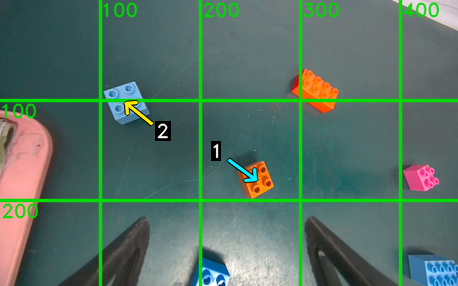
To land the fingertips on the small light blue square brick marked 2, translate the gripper 10.8 cm left, 4.3 cm up and 10.7 cm forward.
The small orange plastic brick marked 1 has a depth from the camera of 18.5 cm.
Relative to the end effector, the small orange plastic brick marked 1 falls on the right.
